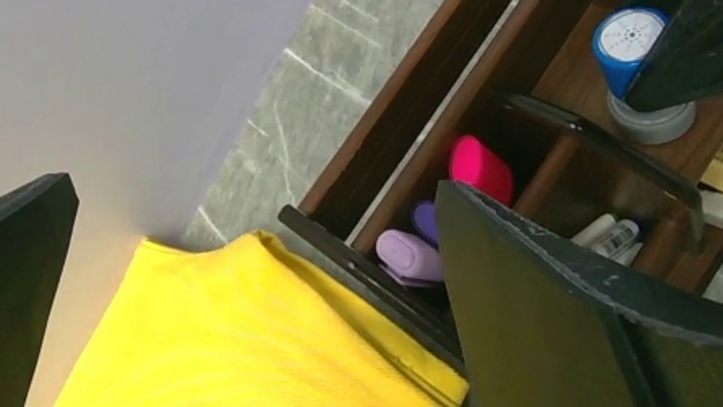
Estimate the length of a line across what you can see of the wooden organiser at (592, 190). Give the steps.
Real size ≈ 17.9 cm
Edge pixels: (406, 58), (711, 275)
Size in pixels = √((711 - 406)² + (275 - 58)²) = 374 px
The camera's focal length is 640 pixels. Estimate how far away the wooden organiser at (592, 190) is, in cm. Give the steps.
Distance from the camera = focal length × real size / size in pixels = 640 × 17.9 / 374 = 30.6 cm
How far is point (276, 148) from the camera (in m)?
0.493
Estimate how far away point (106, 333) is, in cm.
45.4
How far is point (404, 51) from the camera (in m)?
0.474
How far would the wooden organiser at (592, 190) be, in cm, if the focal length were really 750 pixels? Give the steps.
Distance from the camera = focal length × real size / size in pixels = 750 × 17.9 / 374 = 35.9 cm
